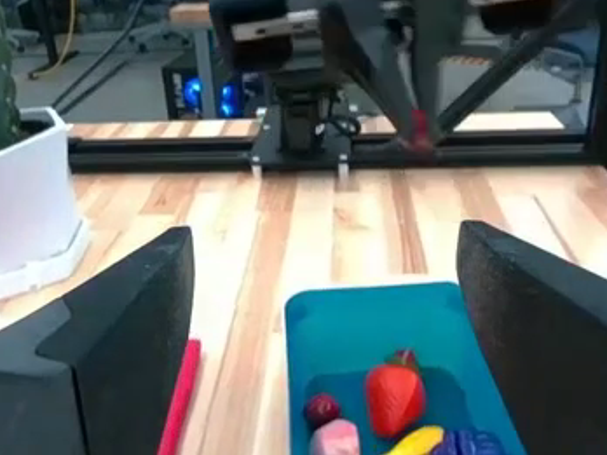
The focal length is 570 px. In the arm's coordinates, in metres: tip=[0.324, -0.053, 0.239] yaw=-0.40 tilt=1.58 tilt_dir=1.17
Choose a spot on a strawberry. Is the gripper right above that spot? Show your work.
Strawberry: pixel (393, 393)
Where the gripper would land: below the image
Gap right in the image ≈ 0.058 m
Gap up in the image ≈ 0.184 m
Image right, in the arm's axes = (cos(yaw), sin(yaw)) = (cos(-0.40), sin(-0.40)) = (0.921, -0.389)
Image up, in the arm's axes = (-sin(yaw), cos(yaw)) = (0.389, 0.921)
Move = gap right · image right + gap up · image up = 0.058 · (0.921, -0.389) + 0.184 · (0.389, 0.921) = (0.125, 0.147) m
Goal = tip + move = (0.324, -0.053) + (0.125, 0.147) = (0.449, 0.094) m
Distance to move = √(0.125² + 0.147²) = 0.193 m
Lined up (within 0.02 m)? 0.193 ≥ 0.02, so no
